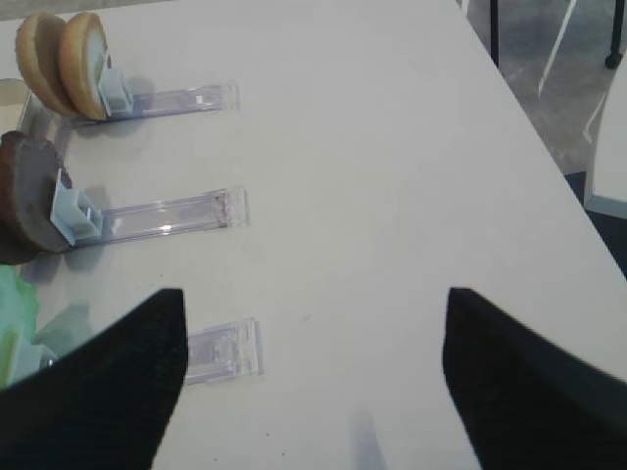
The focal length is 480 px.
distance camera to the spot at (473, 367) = 10 centimeters
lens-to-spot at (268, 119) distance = 47 centimeters
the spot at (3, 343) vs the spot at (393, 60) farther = The spot at (393, 60)
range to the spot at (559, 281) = 35 centimeters
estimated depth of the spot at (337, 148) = 44 centimeters
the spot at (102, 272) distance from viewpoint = 37 centimeters
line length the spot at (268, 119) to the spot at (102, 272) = 21 centimeters
